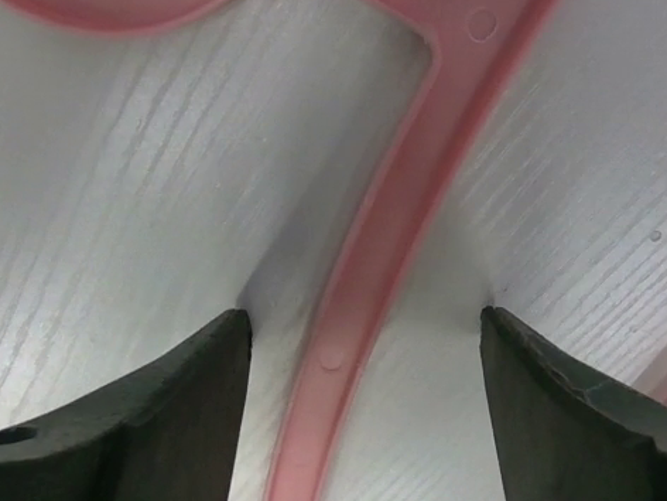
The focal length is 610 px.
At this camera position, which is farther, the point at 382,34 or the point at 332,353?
the point at 332,353

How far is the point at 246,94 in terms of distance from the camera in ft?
0.423

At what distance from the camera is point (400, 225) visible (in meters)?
0.138

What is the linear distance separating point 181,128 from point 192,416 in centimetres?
6.3

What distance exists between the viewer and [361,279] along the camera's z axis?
145 millimetres

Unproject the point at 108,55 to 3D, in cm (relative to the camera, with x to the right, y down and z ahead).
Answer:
(-4.6, -4.0, 12.7)

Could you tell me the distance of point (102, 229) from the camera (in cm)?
14.4

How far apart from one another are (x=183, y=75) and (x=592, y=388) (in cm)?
9.8

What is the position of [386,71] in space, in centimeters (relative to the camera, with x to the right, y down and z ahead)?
(1.1, -3.7, 12.5)

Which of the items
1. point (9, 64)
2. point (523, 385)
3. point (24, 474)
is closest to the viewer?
point (24, 474)

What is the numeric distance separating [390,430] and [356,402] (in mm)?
13

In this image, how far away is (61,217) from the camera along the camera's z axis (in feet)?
0.470

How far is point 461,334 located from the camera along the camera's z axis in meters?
0.151

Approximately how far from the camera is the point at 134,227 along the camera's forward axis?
0.143 metres

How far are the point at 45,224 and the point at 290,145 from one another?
61mm

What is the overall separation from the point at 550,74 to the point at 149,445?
0.101m

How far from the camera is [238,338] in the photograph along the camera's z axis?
135 millimetres

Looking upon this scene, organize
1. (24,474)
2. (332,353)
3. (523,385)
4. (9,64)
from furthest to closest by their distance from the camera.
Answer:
1. (332,353)
2. (9,64)
3. (523,385)
4. (24,474)

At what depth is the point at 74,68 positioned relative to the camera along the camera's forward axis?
12.9 centimetres

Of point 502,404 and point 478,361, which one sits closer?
point 502,404

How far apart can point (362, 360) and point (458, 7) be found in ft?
0.279

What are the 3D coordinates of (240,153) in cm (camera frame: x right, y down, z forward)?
(-2.0, -2.1, 13.4)
